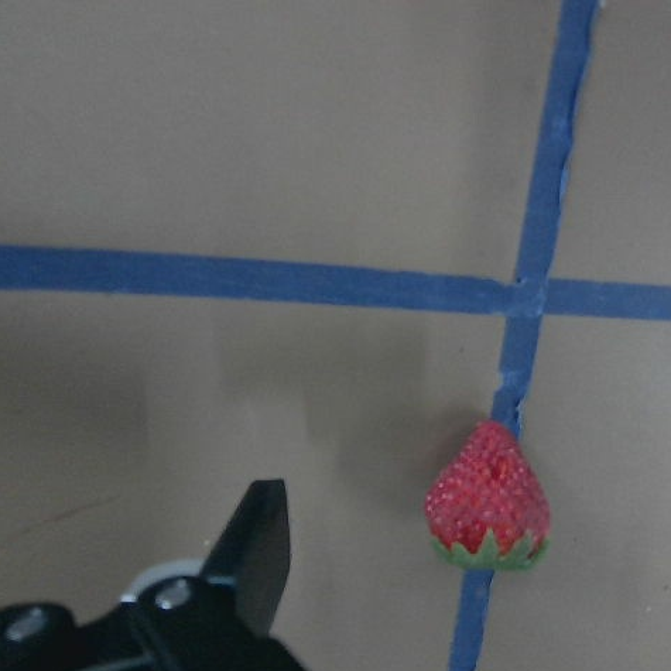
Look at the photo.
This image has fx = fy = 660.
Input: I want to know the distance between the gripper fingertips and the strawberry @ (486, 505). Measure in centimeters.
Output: Around 0.2 centimeters.
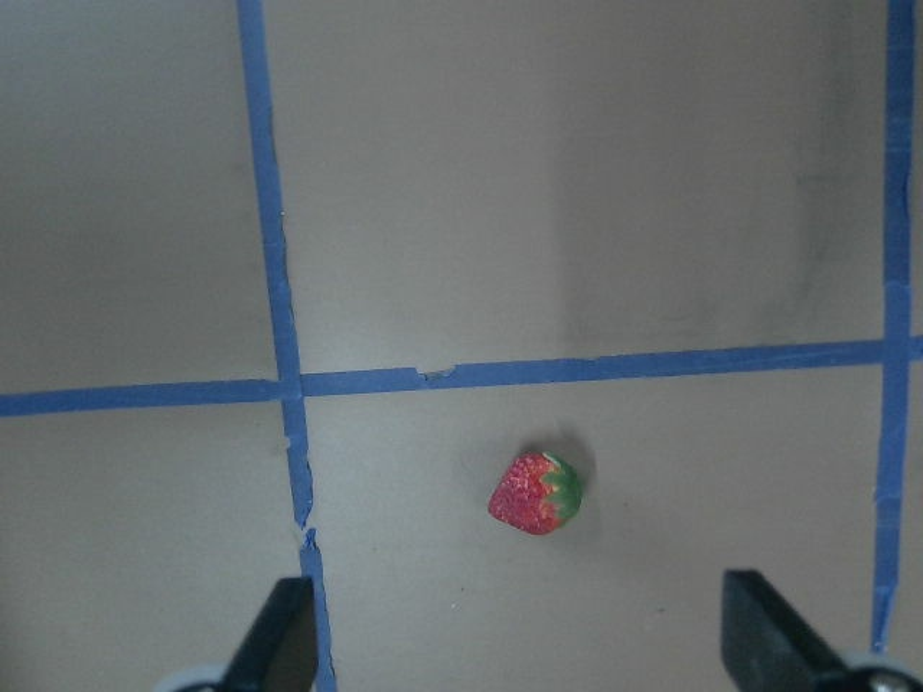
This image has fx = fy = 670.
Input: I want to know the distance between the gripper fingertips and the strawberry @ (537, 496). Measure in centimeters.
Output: Around 9.5 centimeters.
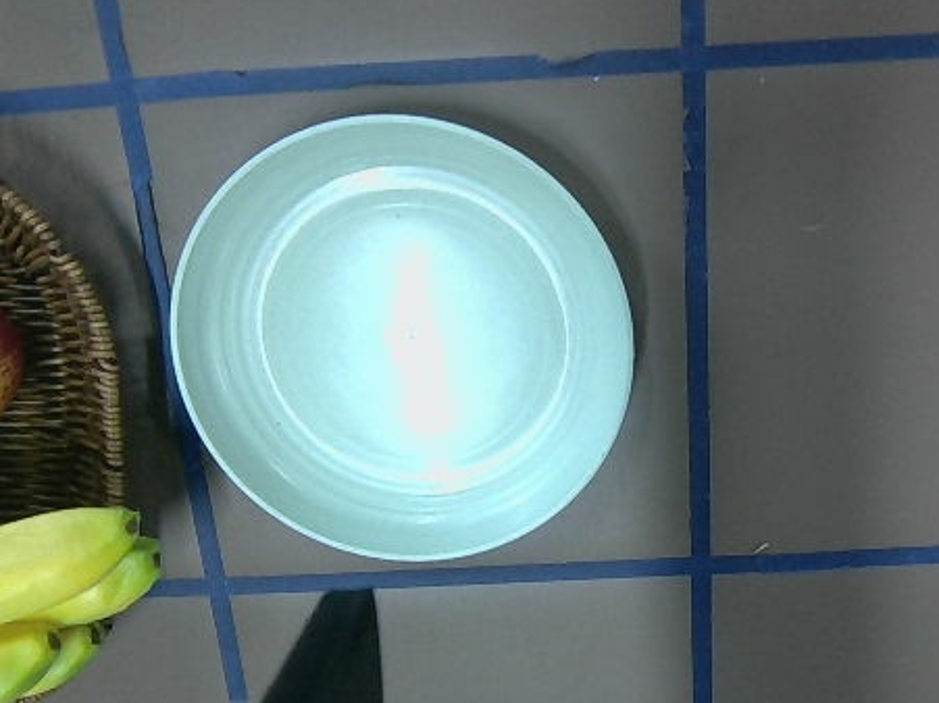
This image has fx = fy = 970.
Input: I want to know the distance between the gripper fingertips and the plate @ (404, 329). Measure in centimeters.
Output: Around 29.1 centimeters.
